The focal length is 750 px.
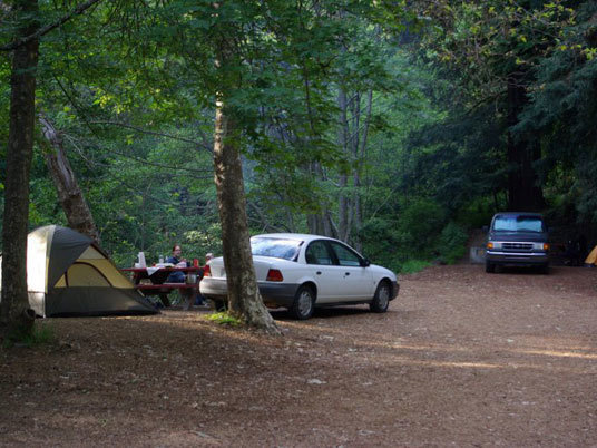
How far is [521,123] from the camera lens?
82.7 ft

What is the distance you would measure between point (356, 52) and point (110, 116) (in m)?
11.1

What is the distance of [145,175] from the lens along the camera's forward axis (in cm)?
2937

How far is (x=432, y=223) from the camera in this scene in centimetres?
3149

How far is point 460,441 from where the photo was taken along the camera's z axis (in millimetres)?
6180

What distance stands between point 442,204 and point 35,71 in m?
24.3

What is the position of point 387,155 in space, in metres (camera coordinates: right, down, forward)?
(4.23, -3.28, 35.90)

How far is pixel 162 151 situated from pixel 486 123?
13141 mm

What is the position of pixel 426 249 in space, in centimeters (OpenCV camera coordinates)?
(528, 104, 3111)

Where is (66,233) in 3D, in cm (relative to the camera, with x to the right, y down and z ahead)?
(-401, 16, 1288)

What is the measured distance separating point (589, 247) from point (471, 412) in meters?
23.4

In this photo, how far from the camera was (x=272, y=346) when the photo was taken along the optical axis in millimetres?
10660

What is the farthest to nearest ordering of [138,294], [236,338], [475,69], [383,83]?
[475,69]
[138,294]
[236,338]
[383,83]

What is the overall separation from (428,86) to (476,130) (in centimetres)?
295

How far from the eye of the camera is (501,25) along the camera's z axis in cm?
1303

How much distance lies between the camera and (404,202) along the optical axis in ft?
112

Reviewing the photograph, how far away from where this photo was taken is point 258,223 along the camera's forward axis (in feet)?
114

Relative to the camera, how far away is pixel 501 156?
32356 mm

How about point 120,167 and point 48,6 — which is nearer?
point 48,6

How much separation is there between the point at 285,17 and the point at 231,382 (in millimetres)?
4001

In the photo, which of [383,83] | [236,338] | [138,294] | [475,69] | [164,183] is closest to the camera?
[383,83]

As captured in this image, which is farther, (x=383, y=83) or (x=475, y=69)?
(x=475, y=69)
